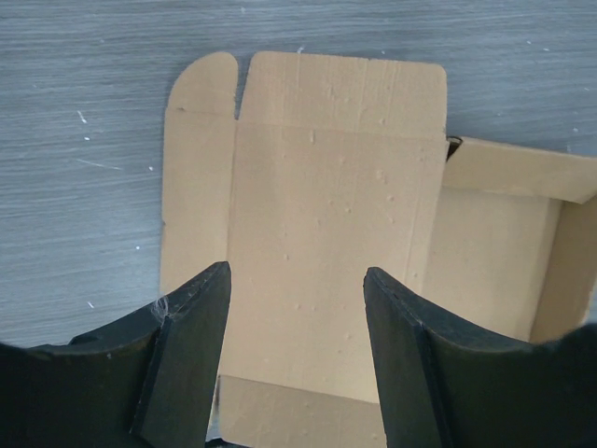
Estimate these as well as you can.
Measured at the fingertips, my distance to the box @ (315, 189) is eighteen centimetres.
